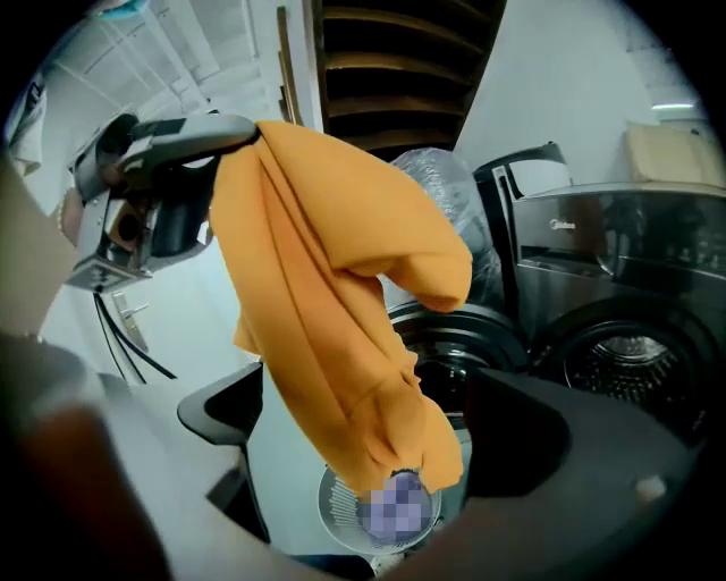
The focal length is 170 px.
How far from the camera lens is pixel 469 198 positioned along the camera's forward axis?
1.642 ft

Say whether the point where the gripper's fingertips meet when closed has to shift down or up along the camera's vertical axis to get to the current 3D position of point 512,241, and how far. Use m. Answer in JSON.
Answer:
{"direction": "up", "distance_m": 0.305}

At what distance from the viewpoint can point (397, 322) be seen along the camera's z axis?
0.345 m

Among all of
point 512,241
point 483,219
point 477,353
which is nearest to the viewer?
point 477,353

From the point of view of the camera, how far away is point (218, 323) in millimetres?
1247

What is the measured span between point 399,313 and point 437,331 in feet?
0.274

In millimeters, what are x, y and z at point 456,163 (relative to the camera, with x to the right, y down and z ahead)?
(337, -438, 489)

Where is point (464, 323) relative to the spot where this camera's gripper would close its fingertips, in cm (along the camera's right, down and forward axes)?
(20.1, 1.8, 18.7)

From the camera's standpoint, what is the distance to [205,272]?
4.216 feet

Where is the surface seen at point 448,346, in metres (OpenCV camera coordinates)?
(0.170, 0.118, 0.305)

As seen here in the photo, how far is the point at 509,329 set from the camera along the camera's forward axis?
26.9cm

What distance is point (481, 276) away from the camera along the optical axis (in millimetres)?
567

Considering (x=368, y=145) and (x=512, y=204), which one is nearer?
(x=512, y=204)

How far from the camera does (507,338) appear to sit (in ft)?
0.893

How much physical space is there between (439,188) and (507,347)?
1.534 ft

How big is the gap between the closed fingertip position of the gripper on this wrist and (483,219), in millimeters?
730

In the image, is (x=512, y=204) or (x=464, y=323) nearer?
(x=464, y=323)

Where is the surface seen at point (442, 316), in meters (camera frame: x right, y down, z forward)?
(0.154, 0.056, 0.305)

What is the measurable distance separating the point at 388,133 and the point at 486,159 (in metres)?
0.800

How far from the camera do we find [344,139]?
0.928 m

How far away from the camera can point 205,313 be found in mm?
1121

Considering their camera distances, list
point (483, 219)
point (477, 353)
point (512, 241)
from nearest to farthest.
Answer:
point (477, 353) < point (483, 219) < point (512, 241)

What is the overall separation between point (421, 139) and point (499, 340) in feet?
5.023

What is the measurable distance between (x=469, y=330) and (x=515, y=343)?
4.47 inches

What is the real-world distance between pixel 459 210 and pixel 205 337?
1.733 m
